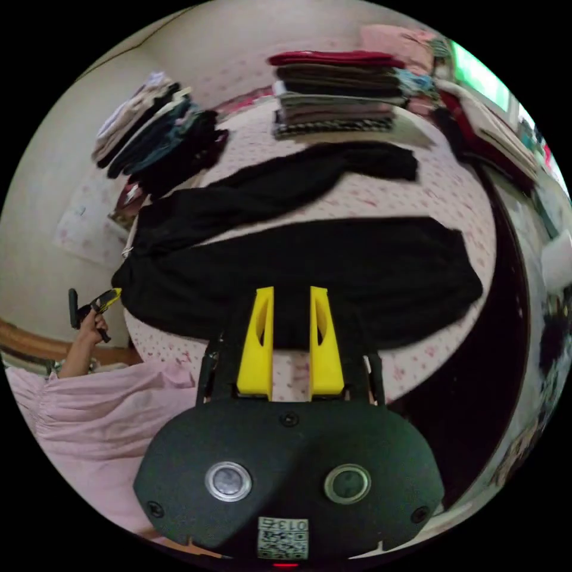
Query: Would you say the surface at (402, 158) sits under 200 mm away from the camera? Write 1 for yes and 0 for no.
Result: 0
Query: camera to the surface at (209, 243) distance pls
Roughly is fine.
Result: Around 365 mm.
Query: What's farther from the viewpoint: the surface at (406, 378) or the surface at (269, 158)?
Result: The surface at (269, 158).
